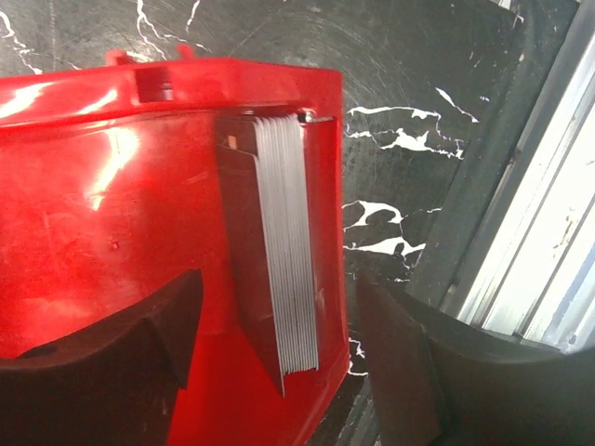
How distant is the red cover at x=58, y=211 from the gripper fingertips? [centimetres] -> approximately 8.3 centimetres
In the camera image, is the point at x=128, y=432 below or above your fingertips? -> below
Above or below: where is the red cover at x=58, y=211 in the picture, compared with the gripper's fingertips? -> above
